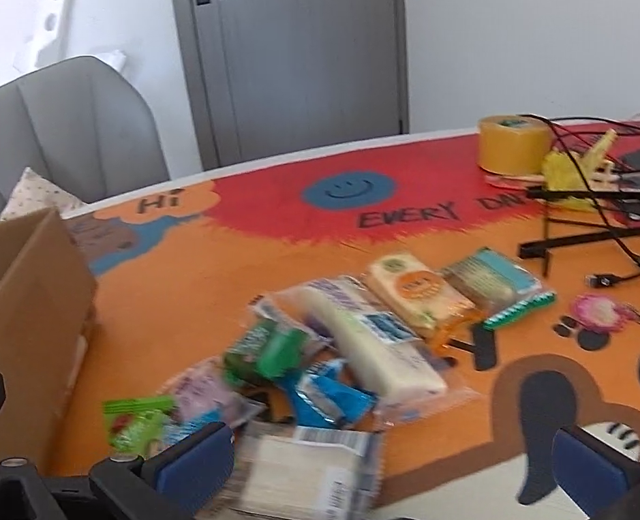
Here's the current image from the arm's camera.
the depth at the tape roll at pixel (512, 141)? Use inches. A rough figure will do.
The camera is 20 inches from the tape roll at pixel (512, 141).
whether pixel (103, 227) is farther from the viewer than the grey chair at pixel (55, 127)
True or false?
False.
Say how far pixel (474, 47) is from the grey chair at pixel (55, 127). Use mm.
Approximately 1140 millimeters.
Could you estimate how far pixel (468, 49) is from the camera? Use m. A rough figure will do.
Close to 1.41 meters.
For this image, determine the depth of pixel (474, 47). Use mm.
That's 1368 millimeters.
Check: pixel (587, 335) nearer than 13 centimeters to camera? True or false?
False.
